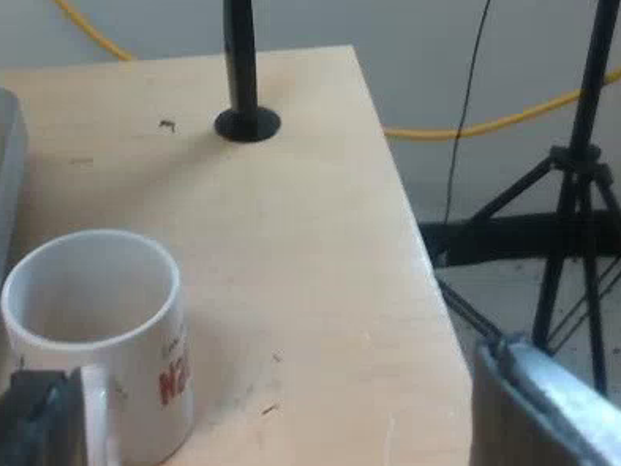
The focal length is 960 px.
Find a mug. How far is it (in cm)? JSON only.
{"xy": [95, 318], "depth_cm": 50.3}
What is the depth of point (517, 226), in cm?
178.3
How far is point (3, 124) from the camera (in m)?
0.624
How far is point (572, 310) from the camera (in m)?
1.643
